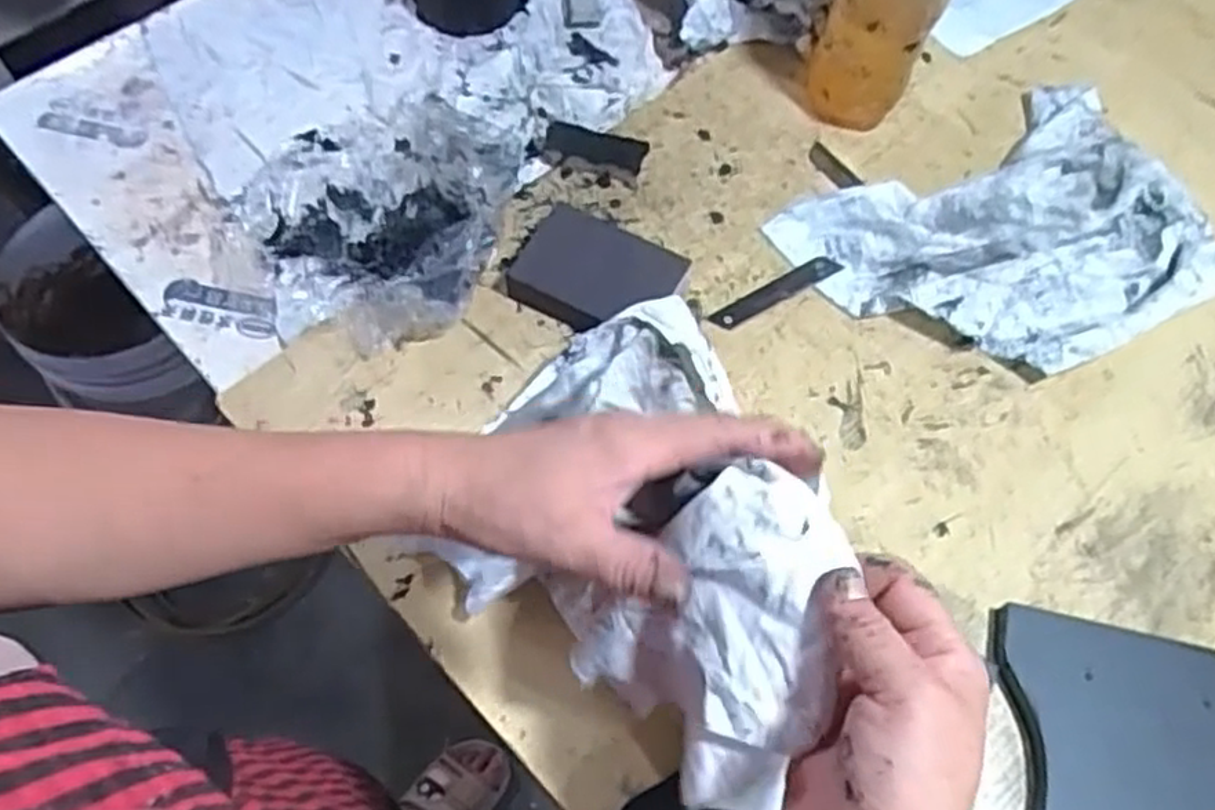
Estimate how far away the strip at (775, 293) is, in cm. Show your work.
Opposite edges: (714, 325), (834, 261)
True span ≈ 9.2 cm
Span in the image = √((834 − 714)² + (325 − 261)²) = 136 px
Focal length ≈ 900 px
Distance from the camera = focal length × true span ÷ span in the image = 900 × 9.2 ÷ 136 = 60.9 cm
